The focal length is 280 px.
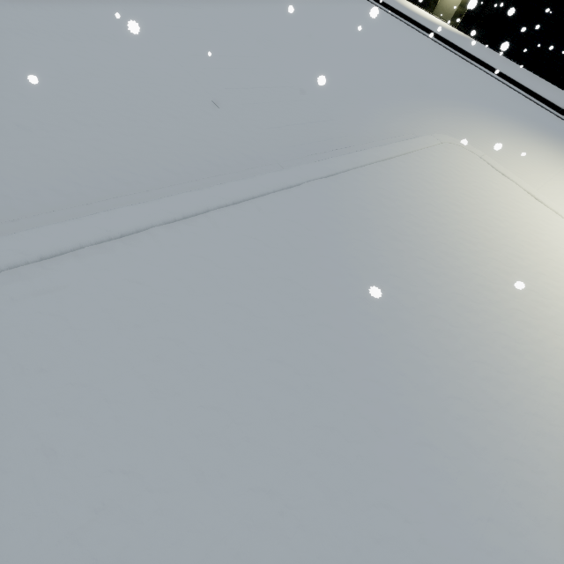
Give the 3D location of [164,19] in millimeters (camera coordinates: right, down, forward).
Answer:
(-2805, -6250, 6723)

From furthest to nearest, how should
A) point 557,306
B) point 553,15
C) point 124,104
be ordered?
point 553,15 → point 124,104 → point 557,306

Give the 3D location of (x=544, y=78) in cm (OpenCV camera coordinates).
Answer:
(1617, -1253, 1739)

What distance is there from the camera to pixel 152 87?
4879 millimetres

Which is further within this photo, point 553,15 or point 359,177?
point 553,15

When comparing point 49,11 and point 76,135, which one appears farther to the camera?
point 49,11

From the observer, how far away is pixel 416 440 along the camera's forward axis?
2391 millimetres

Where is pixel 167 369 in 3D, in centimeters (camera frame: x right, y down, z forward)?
(-87, 67, 216)

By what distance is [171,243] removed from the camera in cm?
283

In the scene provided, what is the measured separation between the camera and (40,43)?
469 centimetres

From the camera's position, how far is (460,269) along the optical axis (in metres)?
3.92

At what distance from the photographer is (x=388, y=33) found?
13000mm

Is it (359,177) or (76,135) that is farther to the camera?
(359,177)

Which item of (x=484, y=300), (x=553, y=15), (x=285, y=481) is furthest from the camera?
(x=553, y=15)

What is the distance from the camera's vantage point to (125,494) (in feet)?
5.63

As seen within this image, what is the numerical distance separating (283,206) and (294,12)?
1136 centimetres

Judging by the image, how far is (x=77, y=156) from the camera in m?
3.50

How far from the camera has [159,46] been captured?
586 centimetres

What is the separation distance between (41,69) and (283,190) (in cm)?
425

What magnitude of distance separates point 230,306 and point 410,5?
26.4 metres

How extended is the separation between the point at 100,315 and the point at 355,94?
8.04 meters

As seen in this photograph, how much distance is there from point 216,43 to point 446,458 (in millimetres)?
8951

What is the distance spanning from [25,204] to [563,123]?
18940mm
